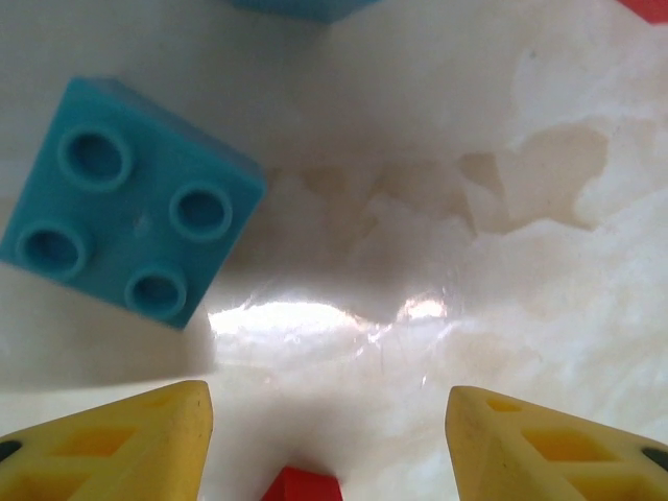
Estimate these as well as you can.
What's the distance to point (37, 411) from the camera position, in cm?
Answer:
about 9.7 centimetres
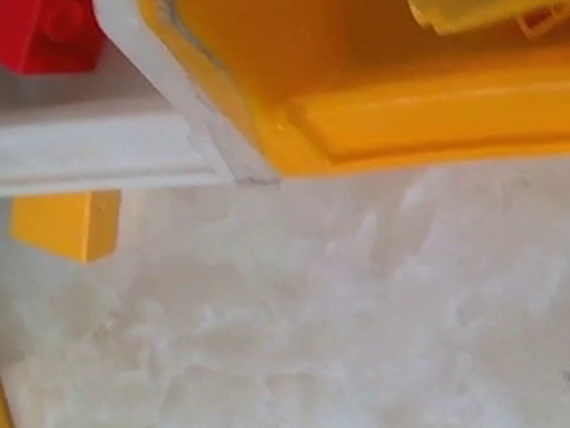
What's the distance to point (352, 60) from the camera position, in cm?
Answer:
about 20.7 centimetres
